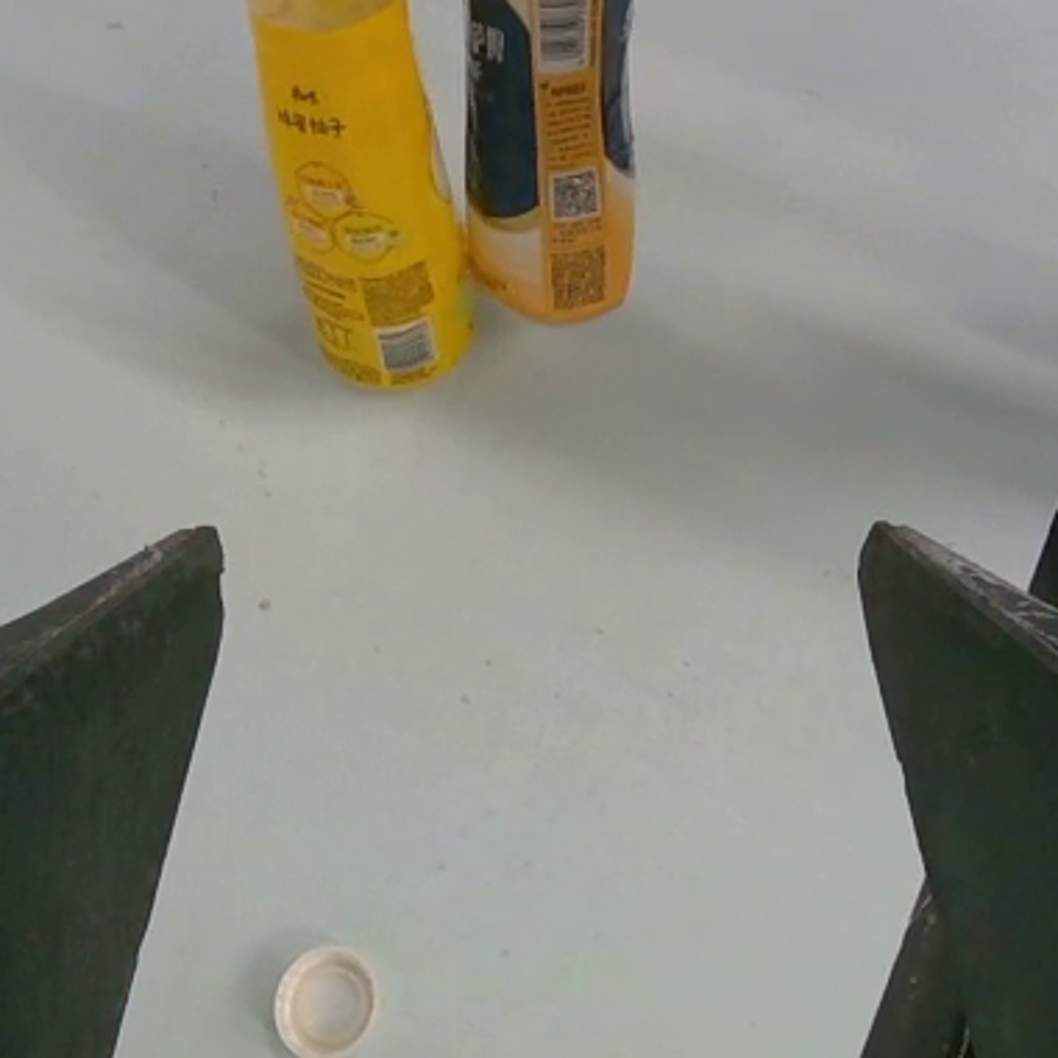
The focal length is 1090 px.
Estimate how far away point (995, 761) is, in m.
0.107
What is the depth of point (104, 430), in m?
0.445
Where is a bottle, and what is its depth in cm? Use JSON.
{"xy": [374, 229], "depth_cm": 37.1}
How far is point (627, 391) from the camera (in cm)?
45.5
